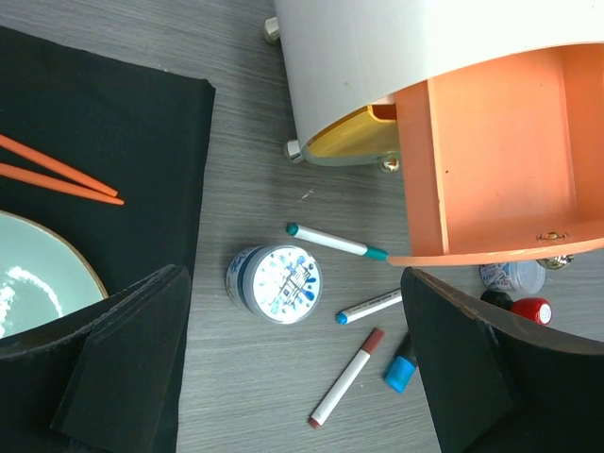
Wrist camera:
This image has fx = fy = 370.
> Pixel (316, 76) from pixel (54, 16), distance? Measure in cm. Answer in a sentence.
I'd say 22.5 cm.
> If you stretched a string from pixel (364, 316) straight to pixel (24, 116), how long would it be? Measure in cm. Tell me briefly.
Close to 35.8 cm.
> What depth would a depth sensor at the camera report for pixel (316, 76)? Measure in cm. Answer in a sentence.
The camera is 24.6 cm from pixel (316, 76).
